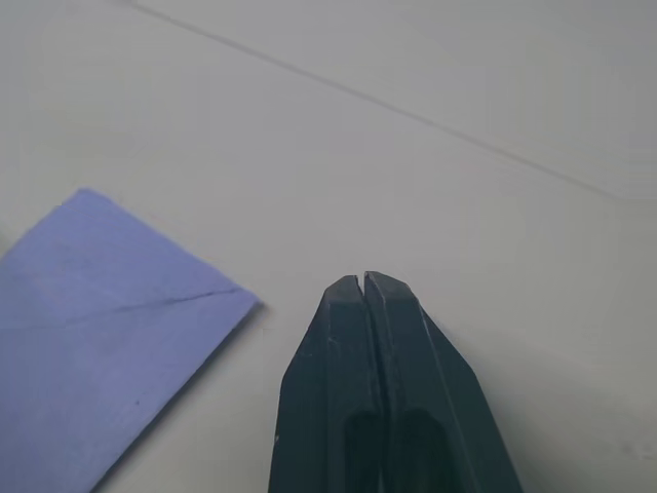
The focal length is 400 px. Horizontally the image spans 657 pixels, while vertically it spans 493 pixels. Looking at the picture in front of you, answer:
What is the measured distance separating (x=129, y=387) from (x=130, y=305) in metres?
0.02

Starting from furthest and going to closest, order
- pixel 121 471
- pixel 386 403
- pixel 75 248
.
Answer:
pixel 75 248, pixel 121 471, pixel 386 403

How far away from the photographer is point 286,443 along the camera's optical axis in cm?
5.7

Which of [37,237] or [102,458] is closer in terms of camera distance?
[102,458]

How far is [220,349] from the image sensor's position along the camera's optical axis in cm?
9.7

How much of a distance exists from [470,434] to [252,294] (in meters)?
0.06

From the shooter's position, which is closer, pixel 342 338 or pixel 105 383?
pixel 342 338

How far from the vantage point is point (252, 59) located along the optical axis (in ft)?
0.60

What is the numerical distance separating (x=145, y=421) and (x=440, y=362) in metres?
0.07

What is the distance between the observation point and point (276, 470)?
5.4 centimetres

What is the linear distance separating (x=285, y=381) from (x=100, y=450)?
52 millimetres

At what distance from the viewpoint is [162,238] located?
117 millimetres

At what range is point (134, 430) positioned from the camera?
0.09 m

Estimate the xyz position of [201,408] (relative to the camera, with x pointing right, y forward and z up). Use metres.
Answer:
(-0.029, 0.091, -0.037)

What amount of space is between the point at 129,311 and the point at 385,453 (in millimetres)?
76

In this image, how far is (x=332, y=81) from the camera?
0.17 metres

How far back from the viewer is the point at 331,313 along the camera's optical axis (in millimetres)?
74

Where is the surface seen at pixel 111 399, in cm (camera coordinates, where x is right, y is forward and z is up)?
(-5.0, 9.2, -3.6)

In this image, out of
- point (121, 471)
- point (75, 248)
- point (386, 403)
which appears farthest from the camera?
point (75, 248)

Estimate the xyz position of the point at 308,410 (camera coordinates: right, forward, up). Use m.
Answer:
(-0.003, 0.061, -0.025)

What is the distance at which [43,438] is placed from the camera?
89 millimetres

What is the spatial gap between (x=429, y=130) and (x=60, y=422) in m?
0.14
